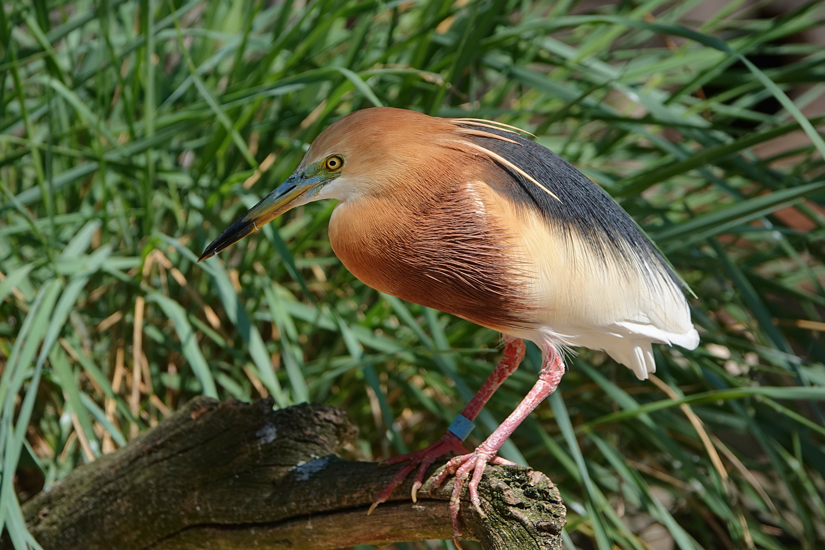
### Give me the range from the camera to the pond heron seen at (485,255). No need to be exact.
around 0.53 m

